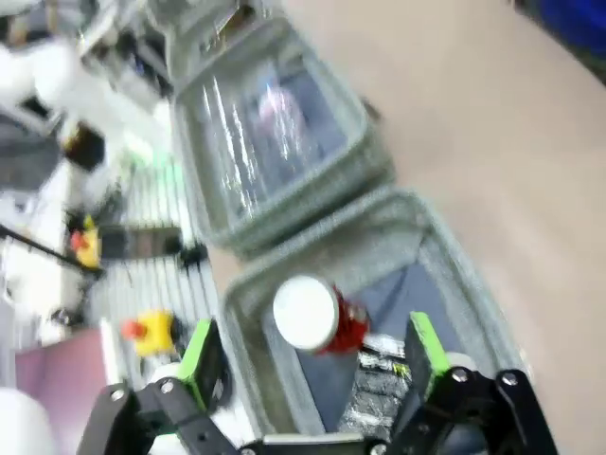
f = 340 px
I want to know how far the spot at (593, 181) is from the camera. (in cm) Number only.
27.3

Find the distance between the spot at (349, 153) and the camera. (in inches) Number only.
12.2

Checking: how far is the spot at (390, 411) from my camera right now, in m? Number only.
0.291

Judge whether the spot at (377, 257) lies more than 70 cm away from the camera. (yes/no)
no

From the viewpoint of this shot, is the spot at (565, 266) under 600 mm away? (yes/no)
yes

